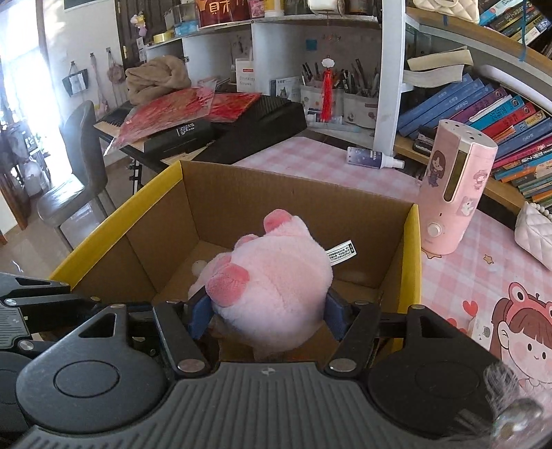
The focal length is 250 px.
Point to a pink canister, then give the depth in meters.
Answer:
(455,186), 0.225 meters

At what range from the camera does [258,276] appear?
11.5 cm

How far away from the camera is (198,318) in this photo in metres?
0.100

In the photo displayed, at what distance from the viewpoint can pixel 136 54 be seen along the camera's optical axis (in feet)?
5.024

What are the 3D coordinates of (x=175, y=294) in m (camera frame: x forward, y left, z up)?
(0.270, 0.102, -0.073)

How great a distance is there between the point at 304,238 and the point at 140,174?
4.157 feet

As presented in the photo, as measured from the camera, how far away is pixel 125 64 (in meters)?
1.717

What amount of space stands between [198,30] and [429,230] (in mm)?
904

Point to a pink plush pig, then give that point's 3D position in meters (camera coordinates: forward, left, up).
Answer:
(273,276), at (0.116, -0.003, -0.021)

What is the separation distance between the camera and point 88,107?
3.193ft

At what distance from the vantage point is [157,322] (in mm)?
76

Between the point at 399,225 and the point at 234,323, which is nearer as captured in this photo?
the point at 234,323

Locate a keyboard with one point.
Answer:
(242, 121)

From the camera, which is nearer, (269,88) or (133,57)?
(269,88)

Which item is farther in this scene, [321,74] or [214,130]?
[321,74]

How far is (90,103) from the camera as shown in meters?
0.986

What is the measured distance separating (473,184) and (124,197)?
2000 millimetres

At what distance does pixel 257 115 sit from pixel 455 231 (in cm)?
48.0

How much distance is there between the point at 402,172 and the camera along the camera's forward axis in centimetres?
44.6

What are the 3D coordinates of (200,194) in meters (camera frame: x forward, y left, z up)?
(0.275, 0.072, 0.038)
